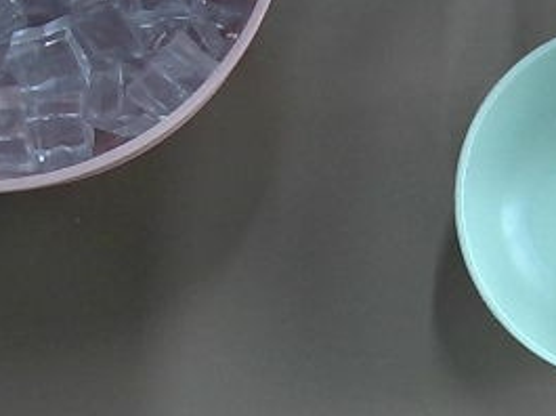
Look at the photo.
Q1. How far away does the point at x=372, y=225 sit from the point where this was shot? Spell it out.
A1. Forty centimetres

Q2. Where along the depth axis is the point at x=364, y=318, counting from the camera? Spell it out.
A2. Forty centimetres

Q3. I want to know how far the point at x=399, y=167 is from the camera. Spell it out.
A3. Forty-one centimetres

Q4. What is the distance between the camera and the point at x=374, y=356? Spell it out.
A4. Thirty-nine centimetres

